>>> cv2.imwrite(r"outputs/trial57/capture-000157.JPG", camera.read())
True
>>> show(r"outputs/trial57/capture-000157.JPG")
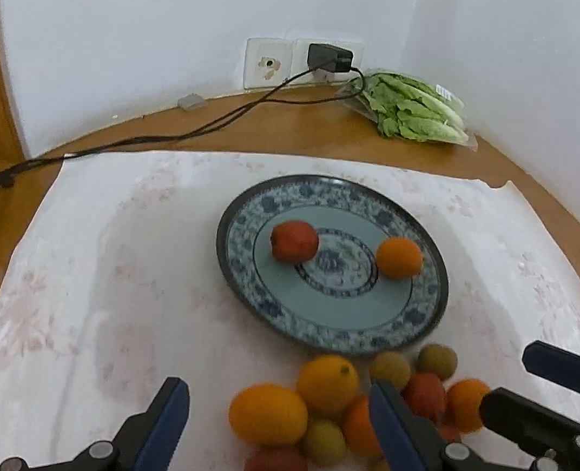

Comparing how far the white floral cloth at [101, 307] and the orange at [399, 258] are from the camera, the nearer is the white floral cloth.
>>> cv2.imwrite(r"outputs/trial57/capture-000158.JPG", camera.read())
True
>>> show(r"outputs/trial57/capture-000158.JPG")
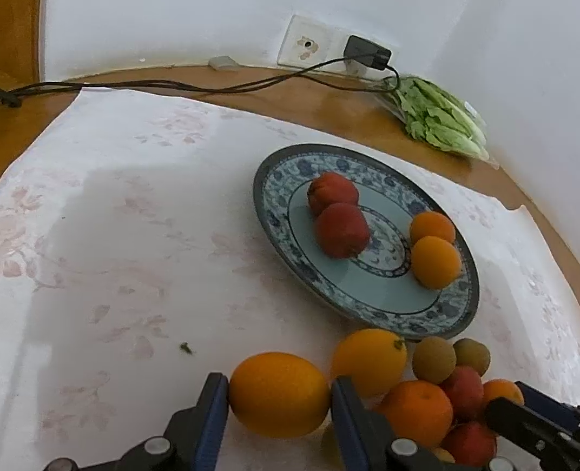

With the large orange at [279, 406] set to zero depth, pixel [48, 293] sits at 2.5 centimeters.
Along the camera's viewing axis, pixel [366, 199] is 25.8 centimeters out.
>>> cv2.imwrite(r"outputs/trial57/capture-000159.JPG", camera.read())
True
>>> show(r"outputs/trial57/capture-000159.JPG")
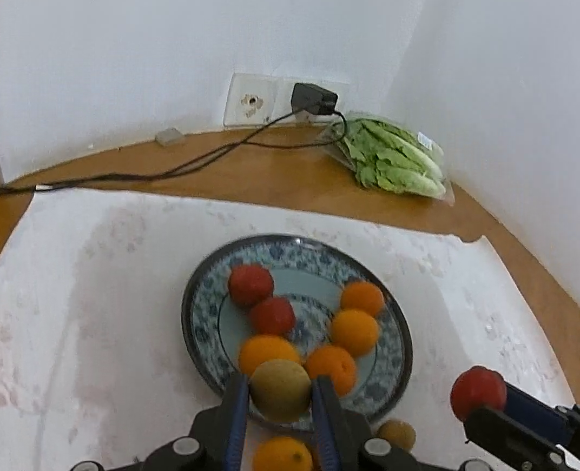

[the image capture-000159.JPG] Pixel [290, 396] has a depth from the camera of 10.6 centimeters.
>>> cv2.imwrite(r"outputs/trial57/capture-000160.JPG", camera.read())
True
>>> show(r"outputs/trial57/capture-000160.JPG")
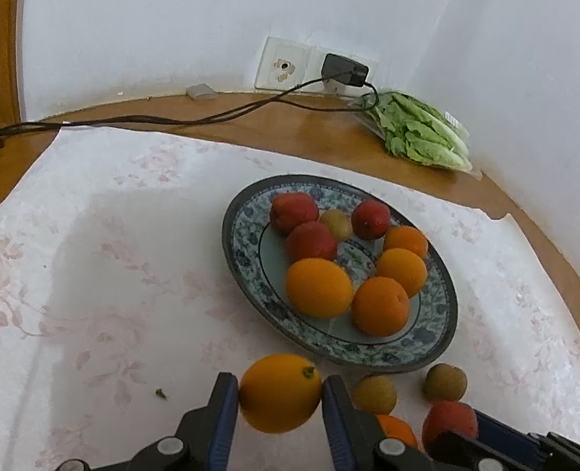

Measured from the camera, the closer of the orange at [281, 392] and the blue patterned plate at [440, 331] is the orange.
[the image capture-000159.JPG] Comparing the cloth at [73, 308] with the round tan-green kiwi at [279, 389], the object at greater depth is the cloth.
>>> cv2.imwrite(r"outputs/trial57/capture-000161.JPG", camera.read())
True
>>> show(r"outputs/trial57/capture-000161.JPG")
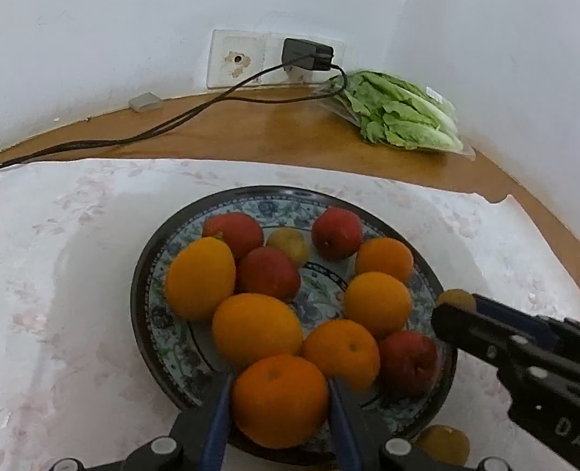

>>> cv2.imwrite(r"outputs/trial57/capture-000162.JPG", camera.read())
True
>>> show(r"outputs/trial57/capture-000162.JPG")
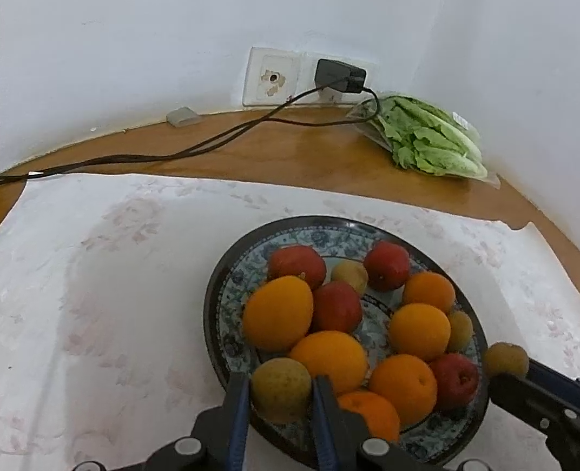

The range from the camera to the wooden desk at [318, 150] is 38.3 centimeters.
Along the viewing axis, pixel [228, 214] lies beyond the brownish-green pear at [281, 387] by 14.7 centimeters.
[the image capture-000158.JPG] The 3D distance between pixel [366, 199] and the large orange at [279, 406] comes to 19.2 centimeters.
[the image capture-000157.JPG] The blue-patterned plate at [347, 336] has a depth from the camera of 19.6 centimeters.
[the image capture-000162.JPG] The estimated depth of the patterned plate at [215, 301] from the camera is 16.0 centimeters.
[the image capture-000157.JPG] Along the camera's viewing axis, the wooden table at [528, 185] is 49.6 centimeters out.
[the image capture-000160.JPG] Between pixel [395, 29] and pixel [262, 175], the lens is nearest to pixel [262, 175].
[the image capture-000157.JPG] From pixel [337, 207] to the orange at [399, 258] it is 8.2 centimeters.
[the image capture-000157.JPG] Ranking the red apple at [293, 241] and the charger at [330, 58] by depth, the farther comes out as the charger.
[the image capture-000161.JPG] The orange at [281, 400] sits 9.6 centimeters from the camera.
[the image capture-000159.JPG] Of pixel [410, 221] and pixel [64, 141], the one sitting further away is pixel [410, 221].
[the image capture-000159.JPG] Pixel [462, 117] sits 59.1 centimeters from the camera.
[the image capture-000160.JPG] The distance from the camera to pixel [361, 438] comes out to 7.4 centimeters.
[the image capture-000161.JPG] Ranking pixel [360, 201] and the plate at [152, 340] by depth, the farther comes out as pixel [360, 201].
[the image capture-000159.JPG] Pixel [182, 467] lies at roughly 6.0 centimeters from the camera.
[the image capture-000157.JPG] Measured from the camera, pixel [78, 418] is 13.3 centimeters away.
